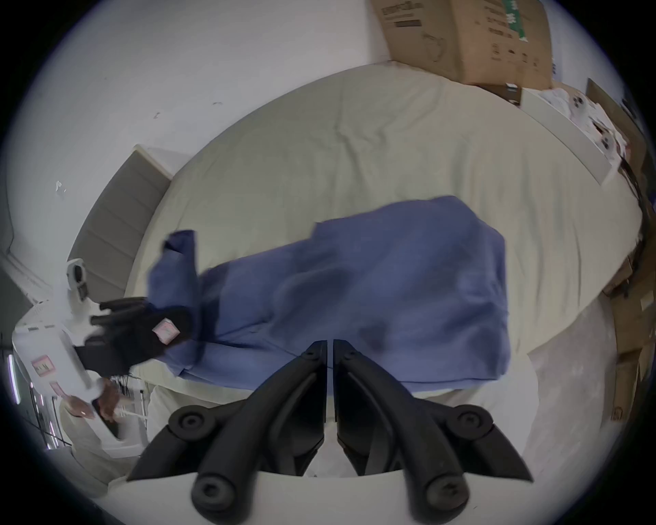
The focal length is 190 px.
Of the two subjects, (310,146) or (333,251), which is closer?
(333,251)

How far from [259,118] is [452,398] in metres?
0.954

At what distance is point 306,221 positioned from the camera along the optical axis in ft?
0.829

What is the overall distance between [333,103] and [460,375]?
626mm

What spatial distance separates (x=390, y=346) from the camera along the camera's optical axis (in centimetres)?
13.2

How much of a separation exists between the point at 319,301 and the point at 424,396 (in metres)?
0.130

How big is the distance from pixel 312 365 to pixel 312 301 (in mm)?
100

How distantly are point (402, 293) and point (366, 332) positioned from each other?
4.1cm

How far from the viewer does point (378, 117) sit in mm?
313

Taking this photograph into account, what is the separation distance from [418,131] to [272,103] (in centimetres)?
81.0

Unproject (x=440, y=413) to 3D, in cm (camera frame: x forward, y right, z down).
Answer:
(4.6, 3.9, 5.2)

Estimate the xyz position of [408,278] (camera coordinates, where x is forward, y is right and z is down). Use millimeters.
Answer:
(142, 63, 12)

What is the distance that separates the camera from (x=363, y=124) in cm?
31.5

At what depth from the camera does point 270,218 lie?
0.284m

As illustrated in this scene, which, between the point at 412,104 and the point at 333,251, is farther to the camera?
the point at 412,104

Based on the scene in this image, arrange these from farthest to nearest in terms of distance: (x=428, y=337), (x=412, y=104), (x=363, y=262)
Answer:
1. (x=412, y=104)
2. (x=363, y=262)
3. (x=428, y=337)

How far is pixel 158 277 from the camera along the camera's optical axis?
5.06 inches

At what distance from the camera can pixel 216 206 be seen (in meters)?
0.384

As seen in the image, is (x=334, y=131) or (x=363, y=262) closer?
(x=363, y=262)

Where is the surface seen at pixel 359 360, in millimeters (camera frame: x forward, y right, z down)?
(81, 14, 44)

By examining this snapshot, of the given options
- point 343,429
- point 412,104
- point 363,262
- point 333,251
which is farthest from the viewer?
point 412,104

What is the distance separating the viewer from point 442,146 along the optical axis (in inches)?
8.96

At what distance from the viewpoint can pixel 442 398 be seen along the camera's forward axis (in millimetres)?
122
